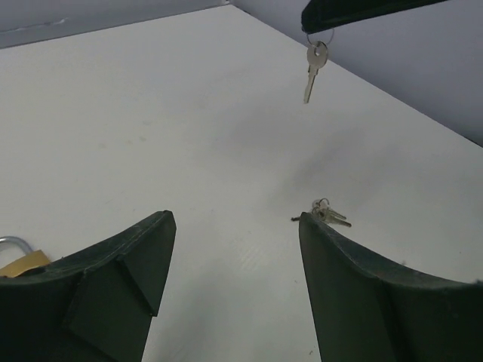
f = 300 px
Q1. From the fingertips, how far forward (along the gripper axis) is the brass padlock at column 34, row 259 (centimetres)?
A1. 1.7cm

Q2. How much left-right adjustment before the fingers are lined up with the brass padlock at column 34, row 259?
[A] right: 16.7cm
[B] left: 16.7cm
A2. B

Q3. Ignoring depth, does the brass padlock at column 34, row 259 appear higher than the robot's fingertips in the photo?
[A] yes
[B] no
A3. B

